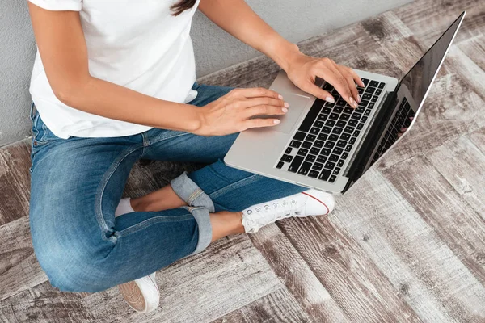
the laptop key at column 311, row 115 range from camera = 174 cm
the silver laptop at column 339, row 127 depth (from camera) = 172 cm
